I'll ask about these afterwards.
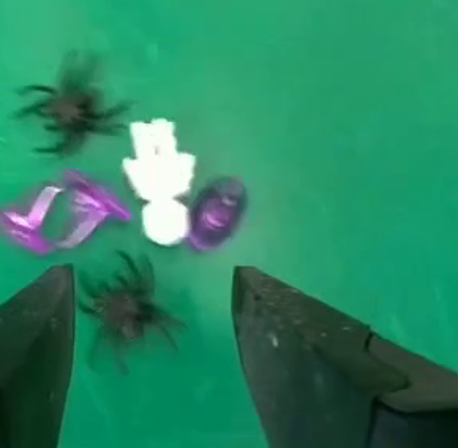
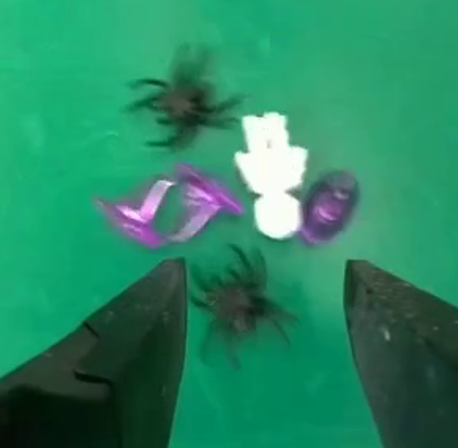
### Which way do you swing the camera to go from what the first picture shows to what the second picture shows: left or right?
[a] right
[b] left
b

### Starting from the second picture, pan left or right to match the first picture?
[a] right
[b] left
a

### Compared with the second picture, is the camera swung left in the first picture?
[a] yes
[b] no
b

